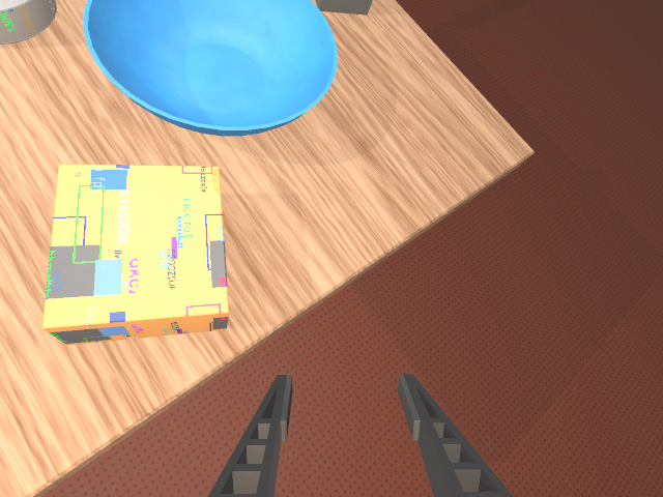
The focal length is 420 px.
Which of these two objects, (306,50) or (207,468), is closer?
(306,50)

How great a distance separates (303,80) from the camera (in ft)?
1.177

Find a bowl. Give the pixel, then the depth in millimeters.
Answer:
(214,59), 363 millimeters

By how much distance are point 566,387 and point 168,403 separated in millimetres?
1375

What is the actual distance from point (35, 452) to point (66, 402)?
0.028m

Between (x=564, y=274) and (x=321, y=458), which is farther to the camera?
(x=564, y=274)

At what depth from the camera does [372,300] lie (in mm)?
1247

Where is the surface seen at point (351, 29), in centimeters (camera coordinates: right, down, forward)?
(2.1, -22.6, 43.1)

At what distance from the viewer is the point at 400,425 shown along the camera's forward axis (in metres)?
1.121

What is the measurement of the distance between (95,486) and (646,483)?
4.900 feet

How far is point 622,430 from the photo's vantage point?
1289 mm

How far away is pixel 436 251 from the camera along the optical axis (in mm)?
1379

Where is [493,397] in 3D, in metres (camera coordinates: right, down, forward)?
(0.474, 0.435, 1.223)

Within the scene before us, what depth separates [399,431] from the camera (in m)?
1.114

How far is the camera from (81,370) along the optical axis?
0.811ft

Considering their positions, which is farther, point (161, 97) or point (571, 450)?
point (571, 450)

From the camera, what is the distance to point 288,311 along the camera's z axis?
29.4cm

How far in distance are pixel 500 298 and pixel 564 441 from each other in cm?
44.5

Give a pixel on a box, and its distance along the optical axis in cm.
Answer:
(136, 253), 23.9 cm
